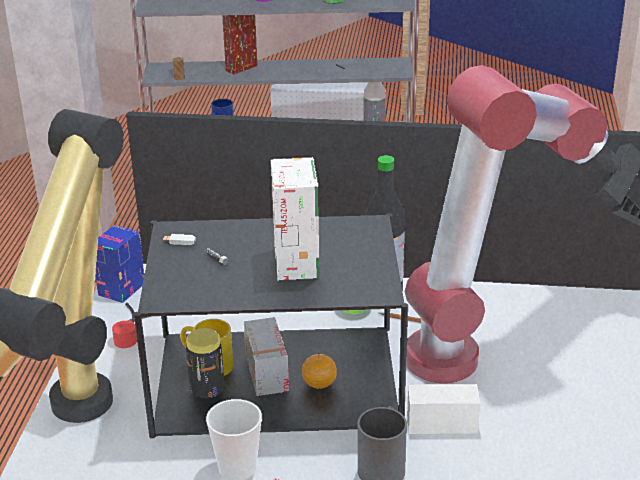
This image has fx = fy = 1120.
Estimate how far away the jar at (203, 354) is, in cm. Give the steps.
Real size ≈ 12.3 cm
Opposite edges: (202, 328), (207, 398)
Size in the image = √((207 − 202)² + (398 − 328)²) = 70 px
Distance from the camera = focal length × real size ÷ size in the image = 1120 × 12.3 ÷ 70 = 196.8 cm
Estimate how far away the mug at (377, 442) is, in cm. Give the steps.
Real size ≈ 7.3 cm
Opposite edges: (358, 442), (405, 443)
Size in the image = √((405 − 358)² + (443 − 442)²) = 47 px
Distance from the camera = focal length × real size ÷ size in the image = 1120 × 7.3 ÷ 47 = 174.0 cm
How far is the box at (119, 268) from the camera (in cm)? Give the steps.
Real size ≈ 14.8 cm
Opposite edges: (119, 226), (119, 301)
Size in the image = 301 − 226 = 75 px
Distance from the camera = focal length × real size ÷ size in the image = 1120 × 14.8 ÷ 75 = 221.0 cm
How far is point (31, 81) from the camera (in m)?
3.590
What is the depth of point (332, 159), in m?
2.436
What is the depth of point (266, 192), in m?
2.500
